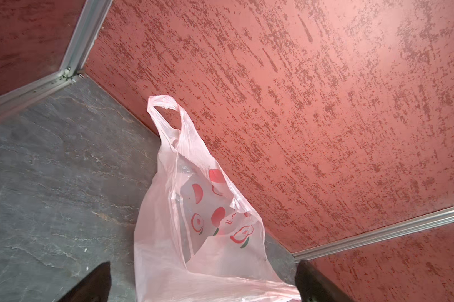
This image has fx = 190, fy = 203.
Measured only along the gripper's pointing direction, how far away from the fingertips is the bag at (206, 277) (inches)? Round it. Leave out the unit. 4
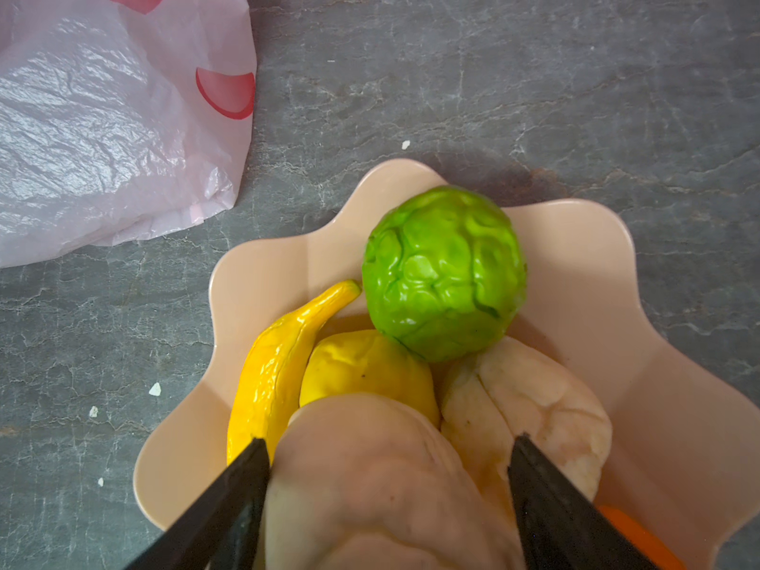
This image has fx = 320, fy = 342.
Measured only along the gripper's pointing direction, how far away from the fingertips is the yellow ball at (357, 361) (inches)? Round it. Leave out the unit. 2
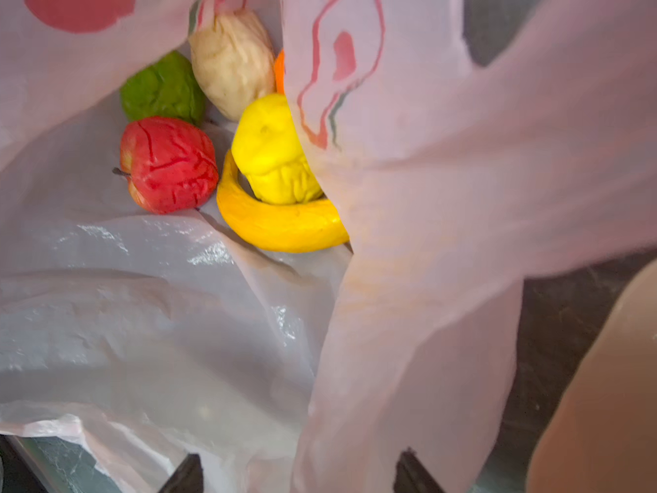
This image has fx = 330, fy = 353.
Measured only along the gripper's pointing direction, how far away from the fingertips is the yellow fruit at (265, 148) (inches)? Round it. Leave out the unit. 6
